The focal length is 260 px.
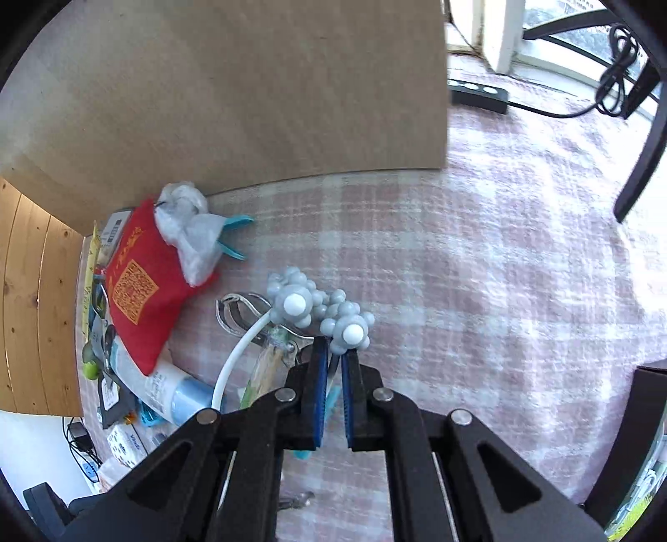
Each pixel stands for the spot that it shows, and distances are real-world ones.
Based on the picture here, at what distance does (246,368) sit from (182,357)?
0.068 metres

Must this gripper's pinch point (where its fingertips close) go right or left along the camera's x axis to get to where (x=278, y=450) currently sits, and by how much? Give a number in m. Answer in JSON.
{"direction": "left", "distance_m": 0.017}

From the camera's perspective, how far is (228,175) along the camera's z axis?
0.175m

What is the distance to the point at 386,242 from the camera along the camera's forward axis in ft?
0.458

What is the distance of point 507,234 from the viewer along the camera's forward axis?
119 mm

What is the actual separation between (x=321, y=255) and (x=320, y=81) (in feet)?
0.321

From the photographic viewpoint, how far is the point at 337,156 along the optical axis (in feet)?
0.496

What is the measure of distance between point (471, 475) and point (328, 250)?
0.428 ft

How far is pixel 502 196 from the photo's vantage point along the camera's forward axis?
4.79 inches

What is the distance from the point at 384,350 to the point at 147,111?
21.2cm

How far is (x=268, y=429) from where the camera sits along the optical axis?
6.1 cm

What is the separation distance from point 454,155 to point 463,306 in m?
0.092

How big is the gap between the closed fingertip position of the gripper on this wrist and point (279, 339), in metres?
0.032

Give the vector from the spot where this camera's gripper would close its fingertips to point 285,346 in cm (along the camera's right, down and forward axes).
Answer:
(-2.8, 0.1, 0.5)

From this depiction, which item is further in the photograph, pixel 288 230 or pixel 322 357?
pixel 288 230

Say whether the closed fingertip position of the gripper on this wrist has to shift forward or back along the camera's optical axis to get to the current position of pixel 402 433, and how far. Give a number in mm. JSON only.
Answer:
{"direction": "back", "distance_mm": 69}

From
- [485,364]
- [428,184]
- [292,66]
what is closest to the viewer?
[292,66]

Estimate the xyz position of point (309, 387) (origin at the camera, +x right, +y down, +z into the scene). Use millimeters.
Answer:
(-9, 39, 85)

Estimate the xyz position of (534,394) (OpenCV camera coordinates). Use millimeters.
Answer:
(112, 65, 100)

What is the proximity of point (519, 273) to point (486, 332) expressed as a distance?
0.123 ft

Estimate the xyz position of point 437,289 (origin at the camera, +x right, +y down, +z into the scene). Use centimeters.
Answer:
(5.3, 0.6, 12.8)

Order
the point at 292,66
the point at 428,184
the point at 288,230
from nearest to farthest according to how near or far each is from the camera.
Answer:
the point at 292,66 < the point at 428,184 < the point at 288,230

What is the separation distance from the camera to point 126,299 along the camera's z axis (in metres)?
0.135

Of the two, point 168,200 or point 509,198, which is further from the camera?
point 168,200

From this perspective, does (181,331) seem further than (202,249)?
Yes

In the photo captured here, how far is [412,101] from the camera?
0.104 m

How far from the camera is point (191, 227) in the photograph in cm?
13.8
